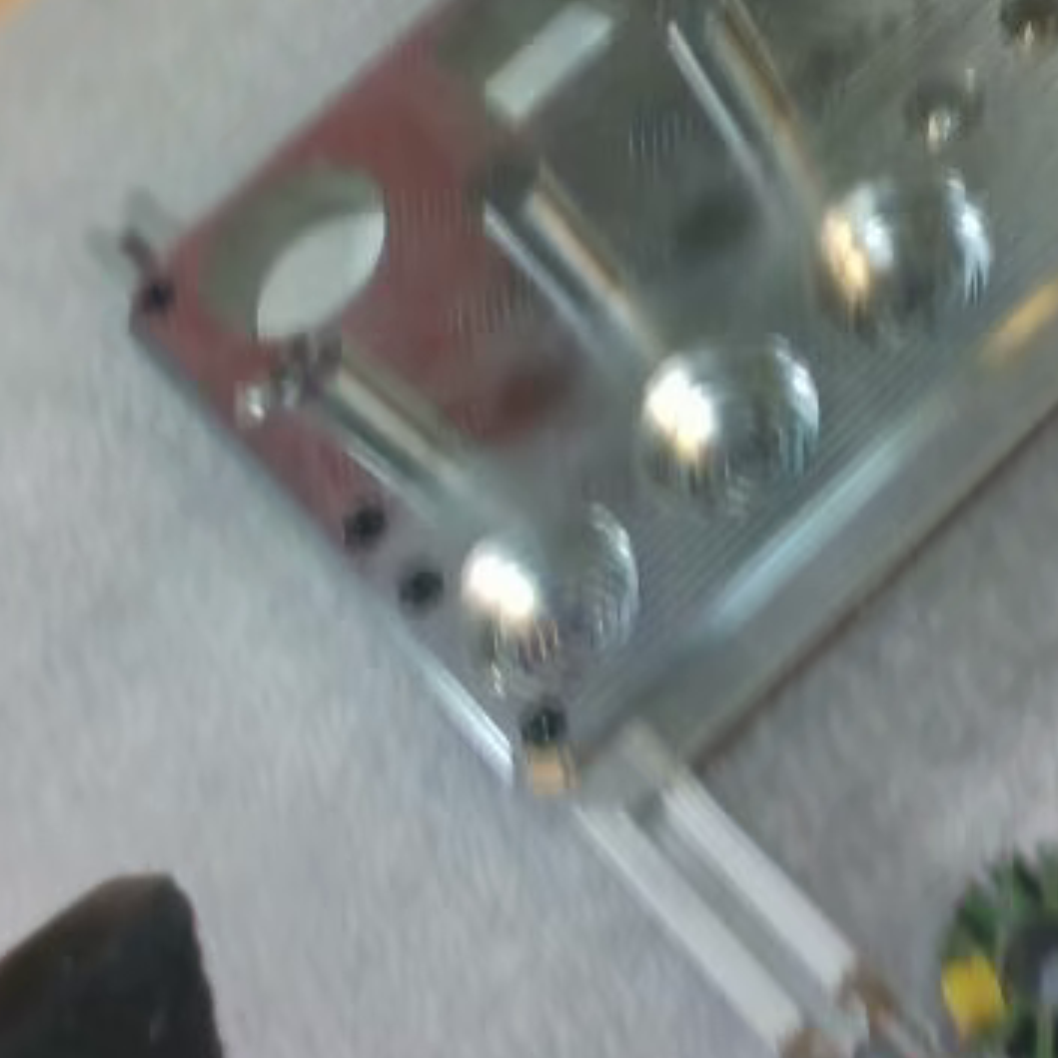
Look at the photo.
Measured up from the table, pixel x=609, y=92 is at 57 millimetres.
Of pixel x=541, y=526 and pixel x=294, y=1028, pixel x=541, y=526 is higher.
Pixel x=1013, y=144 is 57 millimetres above the table.
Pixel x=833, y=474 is 56 millimetres above the table.
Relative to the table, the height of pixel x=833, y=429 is 56 millimetres.
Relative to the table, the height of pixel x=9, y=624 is 0 millimetres.
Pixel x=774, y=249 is 57 millimetres above the table.
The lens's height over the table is 377 millimetres.
